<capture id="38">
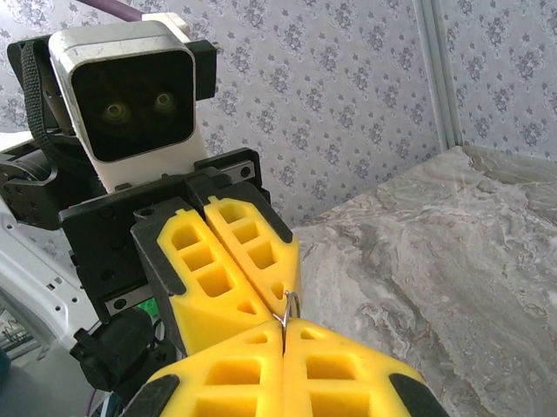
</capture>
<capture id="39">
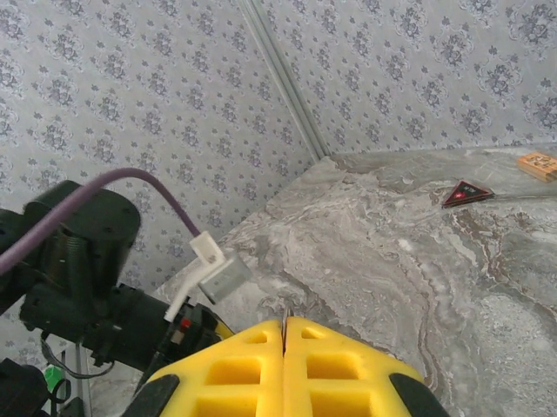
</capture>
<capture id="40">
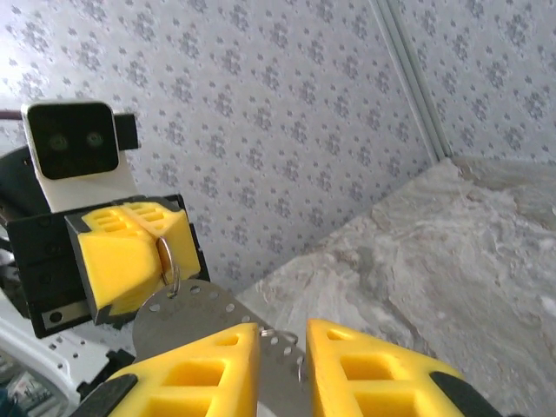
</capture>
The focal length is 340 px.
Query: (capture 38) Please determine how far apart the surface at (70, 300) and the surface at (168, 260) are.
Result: 35.5 centimeters
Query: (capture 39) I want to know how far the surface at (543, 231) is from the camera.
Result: 36.9 centimeters
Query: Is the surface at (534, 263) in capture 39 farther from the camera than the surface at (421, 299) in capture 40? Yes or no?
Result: no
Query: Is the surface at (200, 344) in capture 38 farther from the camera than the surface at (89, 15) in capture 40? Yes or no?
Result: no
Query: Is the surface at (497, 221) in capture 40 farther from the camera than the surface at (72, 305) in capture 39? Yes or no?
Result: yes
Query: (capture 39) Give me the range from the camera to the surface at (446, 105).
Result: 61.4 centimeters
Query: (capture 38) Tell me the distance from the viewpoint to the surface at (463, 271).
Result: 46.2 centimeters
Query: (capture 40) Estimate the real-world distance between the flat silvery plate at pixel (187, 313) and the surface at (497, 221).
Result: 54.2 centimeters
